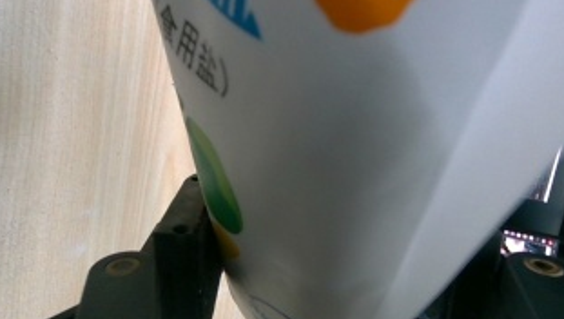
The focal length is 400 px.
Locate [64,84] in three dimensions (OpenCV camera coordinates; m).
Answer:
(-0.090, -0.031, 0.161)

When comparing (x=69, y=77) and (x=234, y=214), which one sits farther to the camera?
(x=69, y=77)

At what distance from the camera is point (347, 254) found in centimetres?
6.1

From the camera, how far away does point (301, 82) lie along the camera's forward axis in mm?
49

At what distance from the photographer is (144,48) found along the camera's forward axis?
19.9 cm

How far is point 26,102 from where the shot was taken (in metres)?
0.148

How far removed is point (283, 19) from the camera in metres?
0.046

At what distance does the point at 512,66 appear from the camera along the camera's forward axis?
4.3 cm

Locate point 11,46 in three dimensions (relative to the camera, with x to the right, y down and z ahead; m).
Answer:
(-0.097, -0.041, 0.140)

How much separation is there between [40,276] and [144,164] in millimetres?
73

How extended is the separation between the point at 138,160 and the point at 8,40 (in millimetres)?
84

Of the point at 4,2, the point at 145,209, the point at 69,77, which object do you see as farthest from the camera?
the point at 145,209

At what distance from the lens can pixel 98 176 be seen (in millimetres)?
185

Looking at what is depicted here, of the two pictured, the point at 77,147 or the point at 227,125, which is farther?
the point at 77,147

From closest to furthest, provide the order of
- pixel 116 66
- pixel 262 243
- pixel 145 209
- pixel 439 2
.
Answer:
pixel 439 2
pixel 262 243
pixel 116 66
pixel 145 209

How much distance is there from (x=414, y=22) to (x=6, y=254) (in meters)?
0.170

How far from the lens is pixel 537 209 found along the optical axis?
1518 mm

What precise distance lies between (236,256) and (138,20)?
6.15 inches

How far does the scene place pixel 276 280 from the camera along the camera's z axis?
0.072 metres

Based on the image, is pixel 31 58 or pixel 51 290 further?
pixel 51 290

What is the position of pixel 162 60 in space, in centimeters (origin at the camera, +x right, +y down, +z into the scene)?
(-6.4, -5.3, 21.2)

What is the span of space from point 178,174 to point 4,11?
127 mm

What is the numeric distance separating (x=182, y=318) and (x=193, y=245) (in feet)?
0.051
